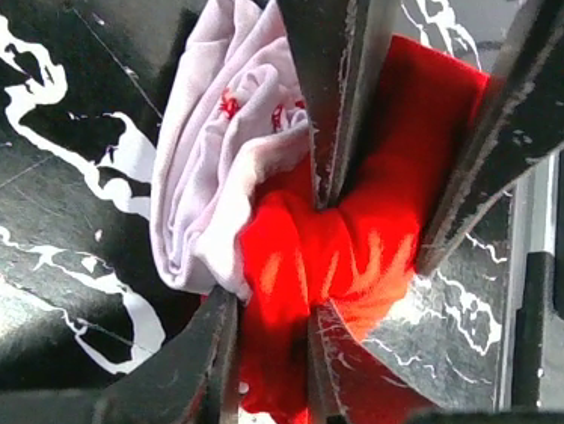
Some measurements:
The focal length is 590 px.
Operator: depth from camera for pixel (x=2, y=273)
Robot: Around 12.4 centimetres.
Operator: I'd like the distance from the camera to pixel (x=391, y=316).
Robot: Around 21.7 centimetres.
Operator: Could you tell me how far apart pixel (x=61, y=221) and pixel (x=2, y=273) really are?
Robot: Around 1.8 centimetres.
